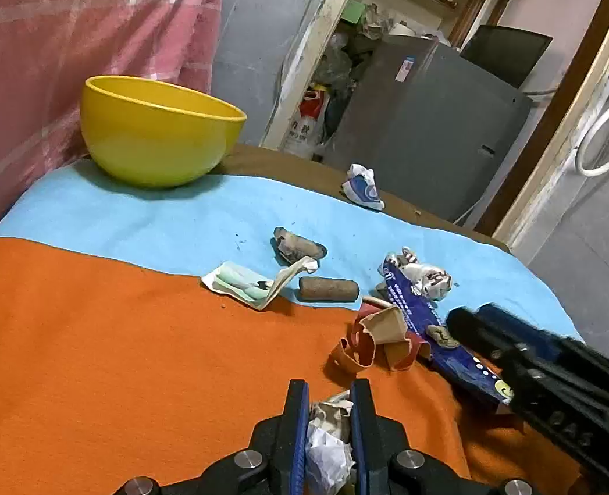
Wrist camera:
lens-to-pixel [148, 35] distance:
32.0 cm
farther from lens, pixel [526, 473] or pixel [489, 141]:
pixel [489, 141]
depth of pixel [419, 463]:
6.8 cm
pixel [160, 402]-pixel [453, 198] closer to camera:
pixel [160, 402]
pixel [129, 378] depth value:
12.2 cm
